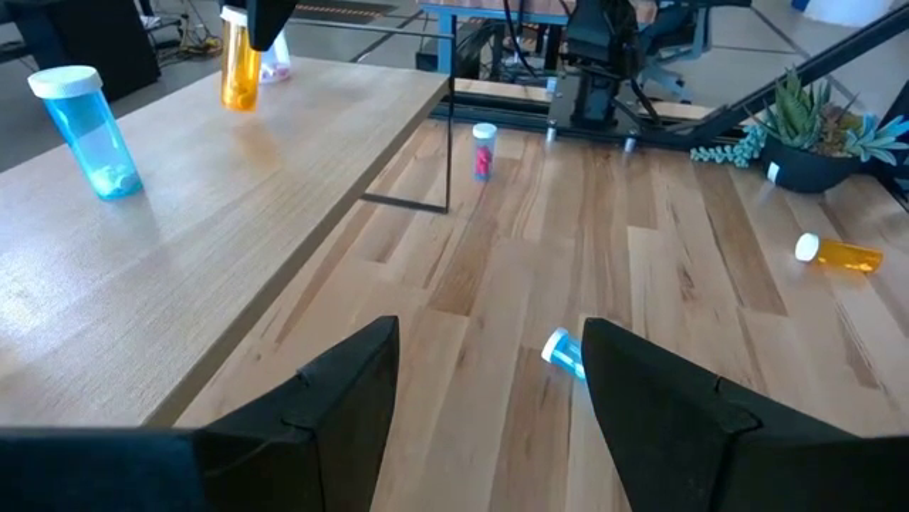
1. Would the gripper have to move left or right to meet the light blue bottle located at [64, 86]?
Left.
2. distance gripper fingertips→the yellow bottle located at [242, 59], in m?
Approx. 0.273m.
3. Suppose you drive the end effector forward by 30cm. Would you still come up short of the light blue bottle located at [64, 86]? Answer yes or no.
No.
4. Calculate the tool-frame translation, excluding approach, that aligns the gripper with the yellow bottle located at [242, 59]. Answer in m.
Left: 0.147m; up: 0.076m.
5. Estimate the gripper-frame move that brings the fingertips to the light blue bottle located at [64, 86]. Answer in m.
Left: 0.190m; up: 0.059m; forward: 0.125m.
